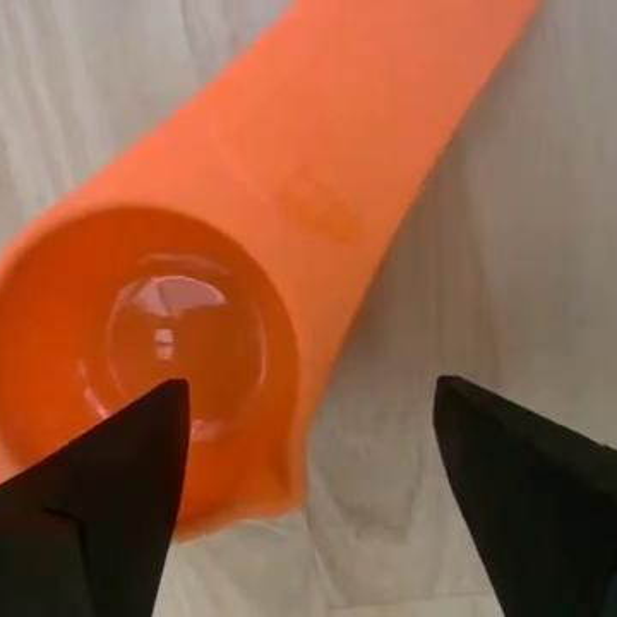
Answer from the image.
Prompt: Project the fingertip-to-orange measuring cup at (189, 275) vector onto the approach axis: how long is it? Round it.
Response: 1 cm

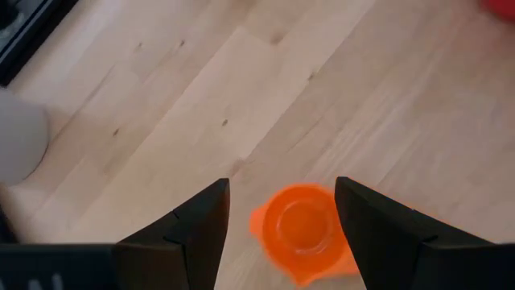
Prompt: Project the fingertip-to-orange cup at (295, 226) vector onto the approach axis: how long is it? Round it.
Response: 6 cm

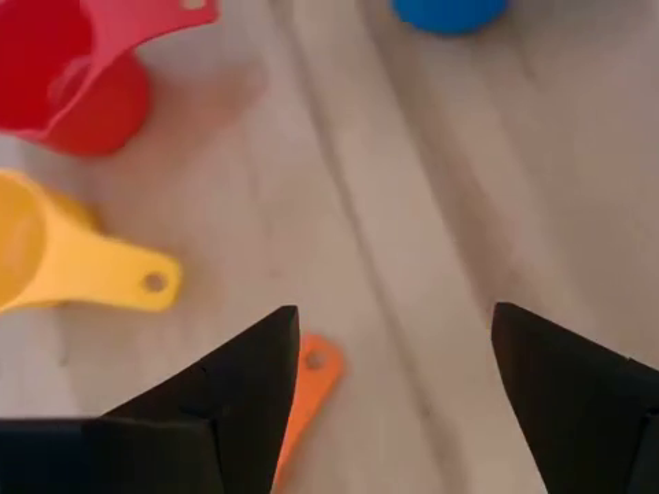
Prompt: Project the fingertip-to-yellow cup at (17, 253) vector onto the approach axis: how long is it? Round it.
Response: 14 cm

